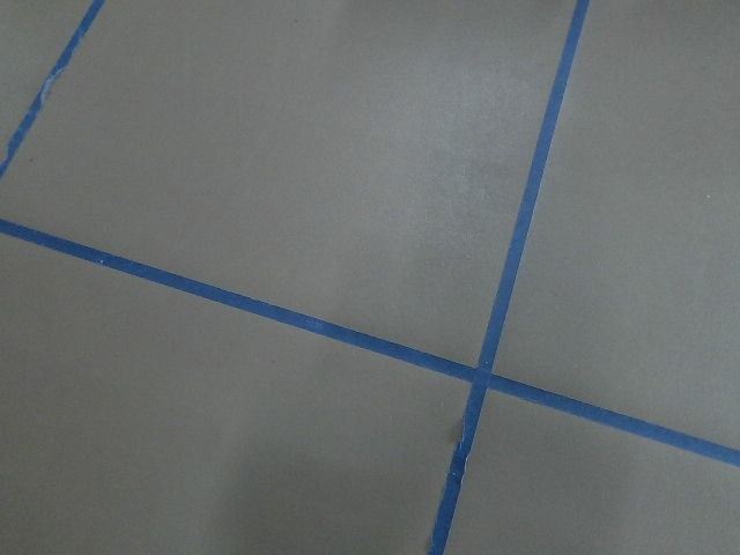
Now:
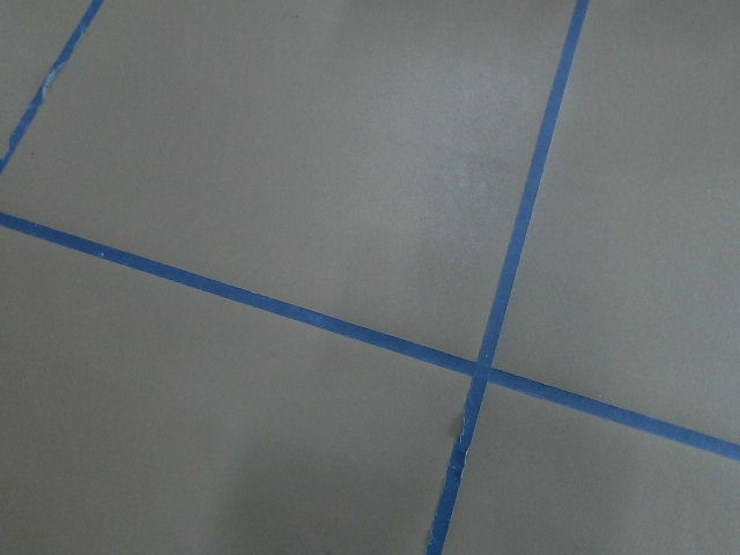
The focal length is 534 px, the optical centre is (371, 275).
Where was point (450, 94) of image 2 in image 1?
[449, 98]
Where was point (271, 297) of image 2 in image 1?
[270, 304]
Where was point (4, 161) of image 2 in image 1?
[2, 167]
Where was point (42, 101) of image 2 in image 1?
[40, 107]
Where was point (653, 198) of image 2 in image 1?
[653, 203]
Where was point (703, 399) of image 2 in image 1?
[702, 405]
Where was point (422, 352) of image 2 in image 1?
[422, 358]
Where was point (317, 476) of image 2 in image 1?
[317, 483]
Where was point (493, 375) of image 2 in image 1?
[492, 381]
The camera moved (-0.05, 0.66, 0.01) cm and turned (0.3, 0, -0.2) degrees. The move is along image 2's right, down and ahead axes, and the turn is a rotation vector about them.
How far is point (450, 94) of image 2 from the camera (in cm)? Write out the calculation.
In image 1: (449, 98)
Lens distortion: small
With the camera's turn undone = (449, 98) rotated by (-0.3, 0, 0.2) degrees = (449, 101)
Disparity in y = 101 - 94 = 7 px, too small to triangulate
Depth: about 42.9 cm
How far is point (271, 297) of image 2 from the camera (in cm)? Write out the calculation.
In image 1: (270, 304)
Lens distortion: small
With the camera's turn undone = (270, 304) rotated by (-0.3, 0, 0.2) degrees = (270, 306)
Disparity in y = 306 - 297 = 9 px, too small to triangulate
Depth: about 38.3 cm
